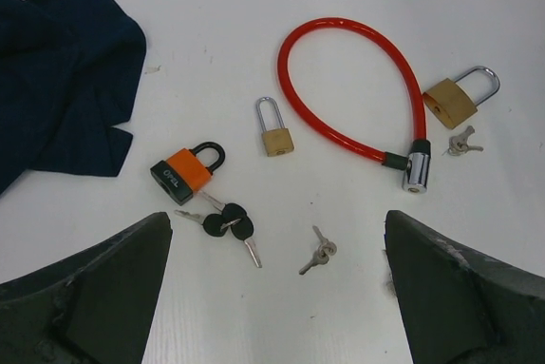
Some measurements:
If this photo were printed on thin paper and viewed through the back against a light, would the small brass padlock @ 277,139 appear to the left or right of the orange-and-black padlock @ 182,174?
left
Panning which way, right or left, would bring the orange-and-black padlock @ 182,174 through the centre of the view before it exits?
left
Would you be wrong to say the navy cloth @ 60,53 is in neither the centre nor the right of the picture?
no
